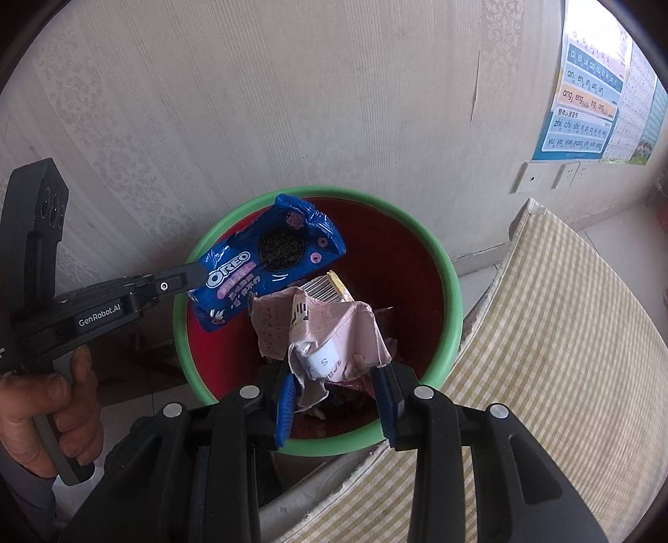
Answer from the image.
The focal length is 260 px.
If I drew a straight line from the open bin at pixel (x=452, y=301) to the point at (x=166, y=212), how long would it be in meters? 0.373
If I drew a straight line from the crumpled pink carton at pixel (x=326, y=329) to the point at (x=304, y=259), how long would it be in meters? 0.087
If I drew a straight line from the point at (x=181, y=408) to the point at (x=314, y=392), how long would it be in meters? 0.053
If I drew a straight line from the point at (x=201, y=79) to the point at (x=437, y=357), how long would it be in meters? 0.330
